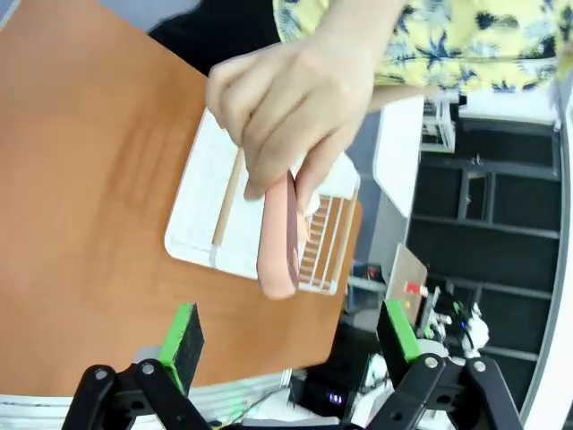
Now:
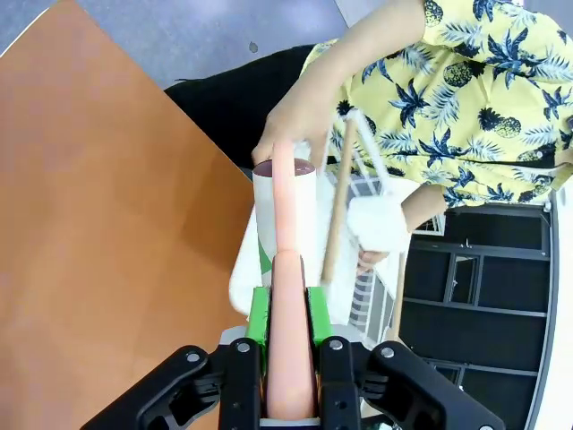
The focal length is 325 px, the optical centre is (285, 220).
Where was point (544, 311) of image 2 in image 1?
[558, 230]
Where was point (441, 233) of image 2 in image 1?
[452, 150]
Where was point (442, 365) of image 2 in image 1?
[459, 283]
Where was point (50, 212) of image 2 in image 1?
[60, 169]
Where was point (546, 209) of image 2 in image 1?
[556, 128]
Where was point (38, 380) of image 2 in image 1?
[68, 326]
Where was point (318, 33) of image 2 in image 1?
out of view
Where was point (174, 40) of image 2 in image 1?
out of view
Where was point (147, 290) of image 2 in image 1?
[159, 225]
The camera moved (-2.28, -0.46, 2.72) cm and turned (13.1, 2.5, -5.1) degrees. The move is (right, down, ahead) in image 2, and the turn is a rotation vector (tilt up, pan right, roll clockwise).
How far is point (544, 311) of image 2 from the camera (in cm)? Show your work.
Match in image 1: (558, 230)
Lens distortion: too large to triangulate
Depth by eye ≈ 340.4 cm
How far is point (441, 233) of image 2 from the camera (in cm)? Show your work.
Match in image 1: (452, 150)
Lens distortion: too large to triangulate
Depth by eye ≈ 499.6 cm
